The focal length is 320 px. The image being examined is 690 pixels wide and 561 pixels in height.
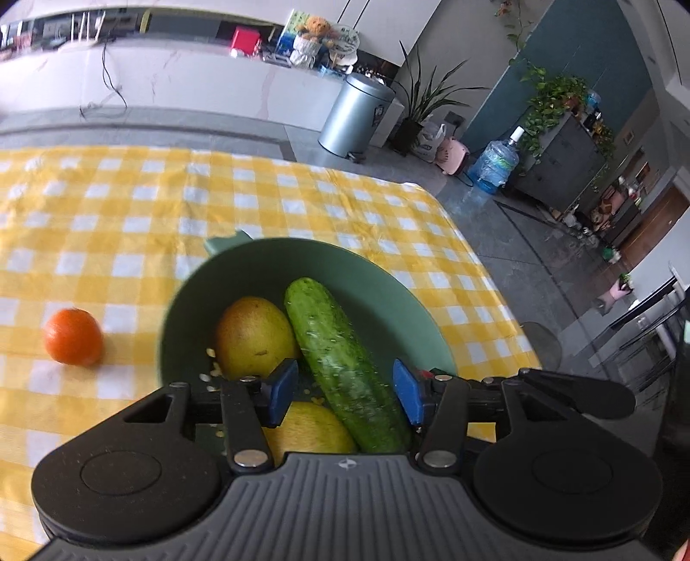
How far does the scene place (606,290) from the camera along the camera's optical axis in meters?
2.525

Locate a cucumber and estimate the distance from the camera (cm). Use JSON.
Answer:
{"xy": [340, 362], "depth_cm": 19.7}

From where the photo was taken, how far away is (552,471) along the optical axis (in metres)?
0.048

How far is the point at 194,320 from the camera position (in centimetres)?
18.4

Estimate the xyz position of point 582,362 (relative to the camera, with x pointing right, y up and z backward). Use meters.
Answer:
(1.279, -0.400, -1.365)

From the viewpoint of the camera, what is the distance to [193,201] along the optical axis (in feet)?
1.072

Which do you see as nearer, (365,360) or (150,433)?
(150,433)

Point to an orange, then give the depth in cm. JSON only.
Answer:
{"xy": [73, 337], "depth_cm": 15.5}

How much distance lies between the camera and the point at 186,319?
175 mm

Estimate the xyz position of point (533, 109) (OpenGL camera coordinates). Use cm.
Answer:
(150.2, 143.3, -196.1)

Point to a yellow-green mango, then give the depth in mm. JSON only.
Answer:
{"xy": [252, 337], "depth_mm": 198}

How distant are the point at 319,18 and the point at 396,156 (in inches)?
37.43

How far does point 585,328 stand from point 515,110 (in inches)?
67.38

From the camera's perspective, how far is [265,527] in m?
0.041

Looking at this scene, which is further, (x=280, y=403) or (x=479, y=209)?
(x=479, y=209)

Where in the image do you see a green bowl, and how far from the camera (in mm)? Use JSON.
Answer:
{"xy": [380, 276], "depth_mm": 255}

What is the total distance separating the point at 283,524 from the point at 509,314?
0.492 meters

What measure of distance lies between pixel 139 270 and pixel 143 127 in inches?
48.34

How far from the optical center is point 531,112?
6.516 feet

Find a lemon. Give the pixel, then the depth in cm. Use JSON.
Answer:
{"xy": [311, 427], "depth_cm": 17.2}

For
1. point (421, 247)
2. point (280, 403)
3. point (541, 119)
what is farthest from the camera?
point (541, 119)

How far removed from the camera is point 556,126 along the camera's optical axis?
6.309 ft
